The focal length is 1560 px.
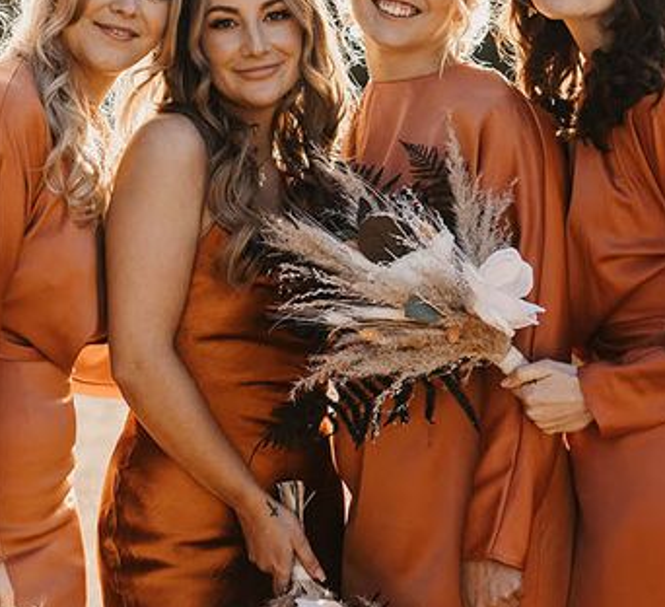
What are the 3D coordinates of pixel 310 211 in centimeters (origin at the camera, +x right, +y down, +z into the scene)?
(-5, -21, 355)

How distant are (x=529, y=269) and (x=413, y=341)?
0.91 ft

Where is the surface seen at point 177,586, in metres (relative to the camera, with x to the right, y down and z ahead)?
(-0.35, 0.64, 3.56)

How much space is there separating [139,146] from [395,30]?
68 cm

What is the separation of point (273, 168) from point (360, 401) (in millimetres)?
667

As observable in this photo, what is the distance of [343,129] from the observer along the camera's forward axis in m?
3.81

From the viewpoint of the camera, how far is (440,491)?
3463 millimetres

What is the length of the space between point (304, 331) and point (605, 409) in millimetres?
669

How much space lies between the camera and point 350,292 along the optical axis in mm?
3201

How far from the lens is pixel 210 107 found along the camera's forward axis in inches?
144

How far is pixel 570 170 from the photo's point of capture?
368 centimetres

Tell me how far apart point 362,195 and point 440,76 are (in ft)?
1.52

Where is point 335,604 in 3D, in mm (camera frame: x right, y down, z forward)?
(4, 628, 3300)

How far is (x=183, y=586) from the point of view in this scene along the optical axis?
3562mm

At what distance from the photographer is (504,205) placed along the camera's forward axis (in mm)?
3247

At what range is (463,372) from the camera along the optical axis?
130 inches

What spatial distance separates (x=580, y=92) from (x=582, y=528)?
40.6 inches

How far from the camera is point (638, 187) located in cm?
357
